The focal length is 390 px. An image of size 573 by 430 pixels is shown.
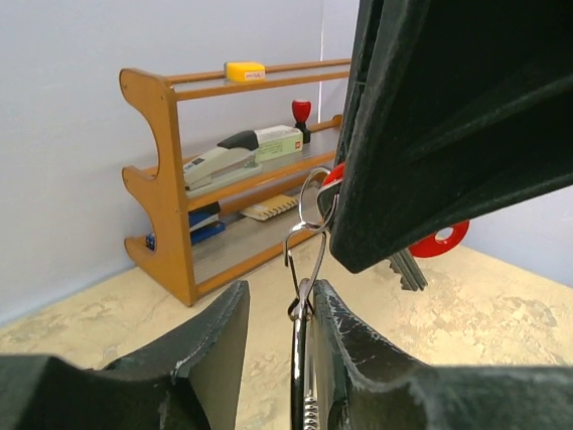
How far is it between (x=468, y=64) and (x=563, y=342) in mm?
564

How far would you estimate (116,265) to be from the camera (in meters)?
0.657

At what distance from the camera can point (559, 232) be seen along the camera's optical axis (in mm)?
618

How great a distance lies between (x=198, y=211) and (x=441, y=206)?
637 millimetres

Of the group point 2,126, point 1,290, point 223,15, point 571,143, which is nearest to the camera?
point 571,143

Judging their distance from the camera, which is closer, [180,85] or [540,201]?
[180,85]

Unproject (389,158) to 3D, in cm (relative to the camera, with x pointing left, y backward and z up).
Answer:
(-2.3, -8.8, 1.3)

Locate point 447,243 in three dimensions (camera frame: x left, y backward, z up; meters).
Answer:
(-0.050, -0.119, -0.009)

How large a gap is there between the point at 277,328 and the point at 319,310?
16.84 inches

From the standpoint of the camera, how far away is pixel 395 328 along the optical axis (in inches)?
20.41

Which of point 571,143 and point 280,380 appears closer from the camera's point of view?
point 571,143

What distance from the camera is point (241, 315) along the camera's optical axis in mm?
122

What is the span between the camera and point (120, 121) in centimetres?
59.1

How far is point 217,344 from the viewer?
8.6 centimetres

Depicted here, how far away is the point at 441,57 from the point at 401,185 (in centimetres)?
3.0

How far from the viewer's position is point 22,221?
54.2cm

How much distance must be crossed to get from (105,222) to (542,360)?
0.646 meters

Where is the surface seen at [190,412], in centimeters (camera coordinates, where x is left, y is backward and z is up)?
(1.6, -6.6, -3.3)

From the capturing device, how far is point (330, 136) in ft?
2.624

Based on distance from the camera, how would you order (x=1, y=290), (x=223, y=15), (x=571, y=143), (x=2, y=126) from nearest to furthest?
(x=571, y=143)
(x=2, y=126)
(x=1, y=290)
(x=223, y=15)

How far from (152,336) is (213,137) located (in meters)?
0.366

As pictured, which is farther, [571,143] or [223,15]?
[223,15]

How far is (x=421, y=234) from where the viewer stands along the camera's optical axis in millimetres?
100
